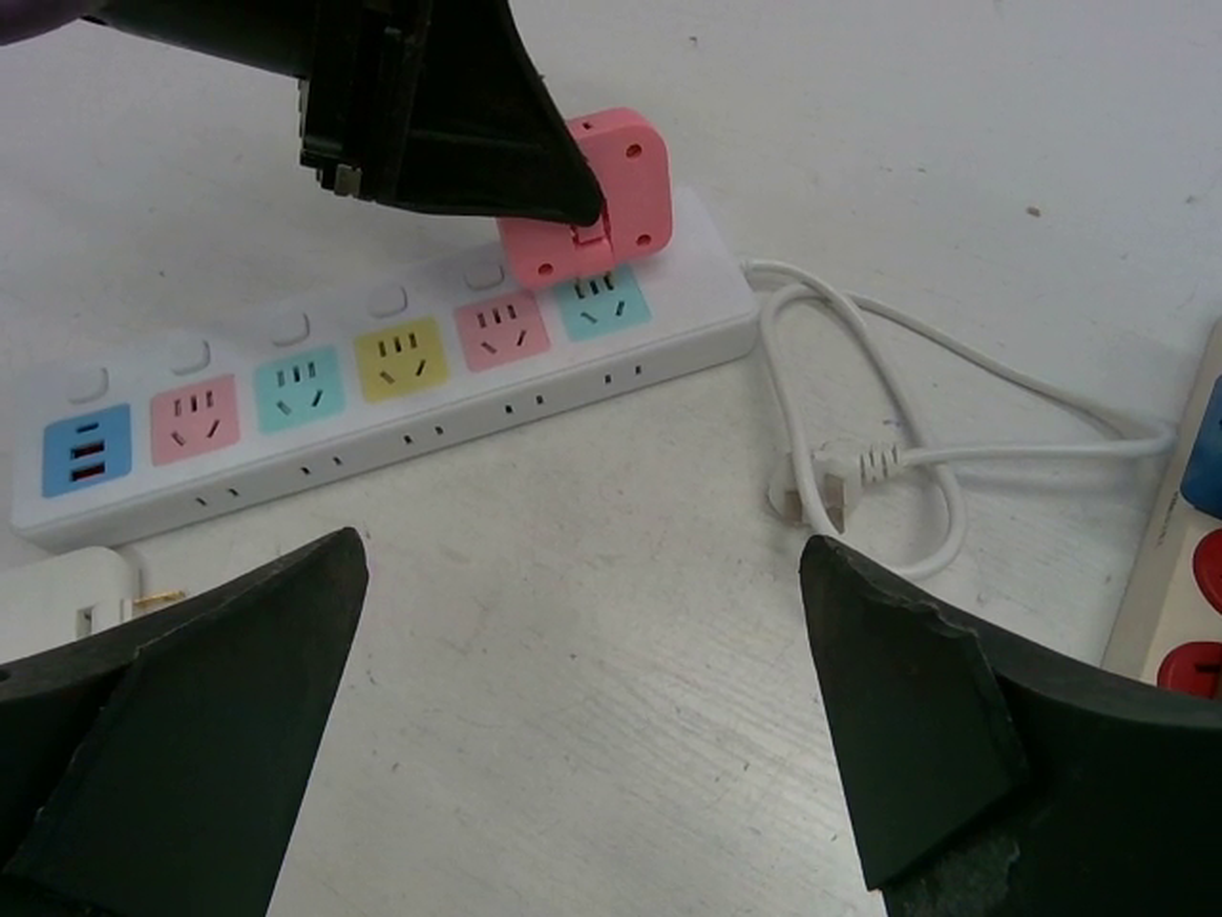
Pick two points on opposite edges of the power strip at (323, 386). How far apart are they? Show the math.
Real span: about 29.7 cm
Edge pixels: (15, 474), (737, 270)
Span in pixels = sqrt((737 - 15)^2 + (474 - 270)^2) = 750 px
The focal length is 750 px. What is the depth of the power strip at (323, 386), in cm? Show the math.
Distance from the camera = focal length * real span / span in pixels = 750 * 29.7 / 750 = 29.7 cm
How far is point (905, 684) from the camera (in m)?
0.099
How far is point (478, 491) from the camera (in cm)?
30.6
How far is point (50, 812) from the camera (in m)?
0.068
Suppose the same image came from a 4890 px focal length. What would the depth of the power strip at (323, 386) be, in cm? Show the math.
Distance from the camera = focal length * real span / span in pixels = 4890 * 29.7 / 750 = 193.6 cm
